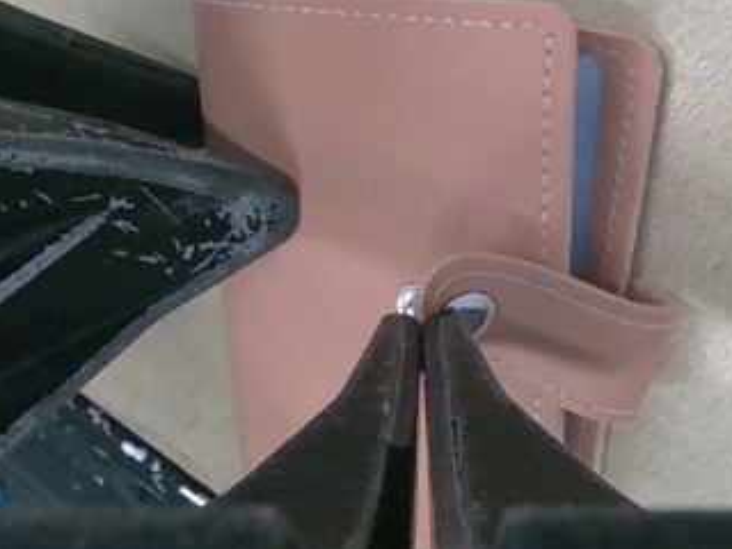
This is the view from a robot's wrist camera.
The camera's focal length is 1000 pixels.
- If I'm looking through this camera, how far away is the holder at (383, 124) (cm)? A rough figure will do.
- Maybe 15 cm.
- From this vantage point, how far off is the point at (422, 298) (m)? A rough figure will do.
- I'd say 0.16 m.
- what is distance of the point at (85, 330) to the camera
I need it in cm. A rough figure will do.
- Somewhere near 15 cm.
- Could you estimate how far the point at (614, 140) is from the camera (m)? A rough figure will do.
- Approximately 0.15 m.
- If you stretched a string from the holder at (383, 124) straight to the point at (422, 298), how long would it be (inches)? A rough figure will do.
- roughly 1 in
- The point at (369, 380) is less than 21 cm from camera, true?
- Yes.
